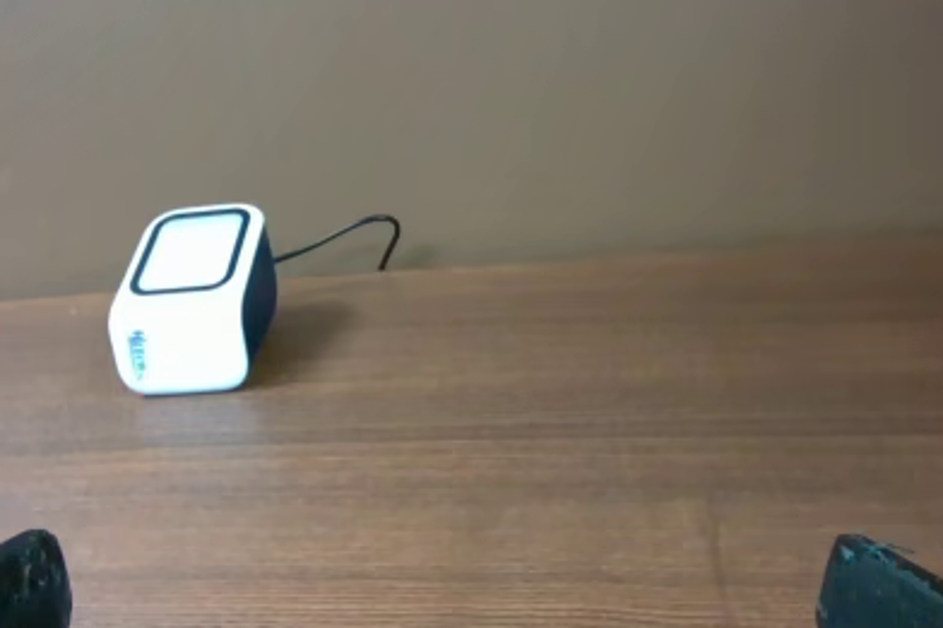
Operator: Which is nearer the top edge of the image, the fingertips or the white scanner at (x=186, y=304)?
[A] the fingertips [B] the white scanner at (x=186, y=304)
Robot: B
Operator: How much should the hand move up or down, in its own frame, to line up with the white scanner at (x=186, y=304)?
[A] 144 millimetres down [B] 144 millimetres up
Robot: A
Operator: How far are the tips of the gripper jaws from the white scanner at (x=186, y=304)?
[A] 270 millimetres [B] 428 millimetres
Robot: B
